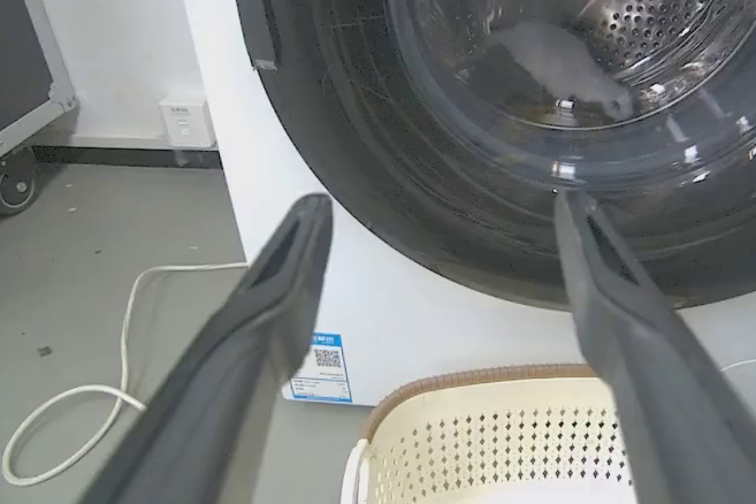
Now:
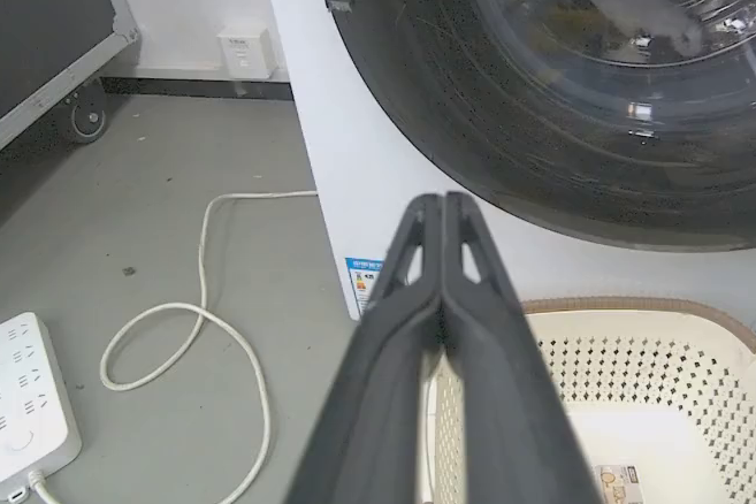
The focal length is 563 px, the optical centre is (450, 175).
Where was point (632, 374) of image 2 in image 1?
[579, 448]
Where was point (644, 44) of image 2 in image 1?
[569, 106]
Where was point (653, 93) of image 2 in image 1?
[582, 154]
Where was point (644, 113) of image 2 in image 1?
[567, 172]
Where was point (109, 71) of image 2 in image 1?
[43, 140]
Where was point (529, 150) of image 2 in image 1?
[461, 211]
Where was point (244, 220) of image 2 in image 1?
[175, 294]
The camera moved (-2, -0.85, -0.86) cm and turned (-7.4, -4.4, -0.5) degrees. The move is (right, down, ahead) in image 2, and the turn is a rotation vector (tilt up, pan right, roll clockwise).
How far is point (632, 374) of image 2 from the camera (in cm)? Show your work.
In image 1: (579, 448)
Lens distortion: small
Corrected for the turn = (579, 448) rotated by (7.4, 4.4, 0.5) degrees = (615, 369)
Disparity in x = 615 − 632 = -17 px
Pixels from centre = 615 − 450 = 165 px
Depth = (focal length × move right − pixels from centre × move ahead) / disparity = (563 × (-2) − 165 × (-0.86)) / (-17) = (-1126 − (-141.9)) / (-17) = -984.1 / (-17) = 57.9 cm
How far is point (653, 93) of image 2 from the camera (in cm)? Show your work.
In image 1: (582, 154)
Lens distortion: small
Corrected for the turn = (582, 154) rotated by (7.4, 4.4, 0.5) degrees = (631, 81)
Disparity in x = 631 − 653 = -22 px
Pixels from centre = 631 − 450 = 181 px
Depth = (focal length × move right − pixels from centre × move ahead) / disparity = (563 × (-2) − 181 × (-0.86)) / (-22) = (-1126 − (-155.66)) / (-22) = -970.34 / (-22) = 44.1 cm
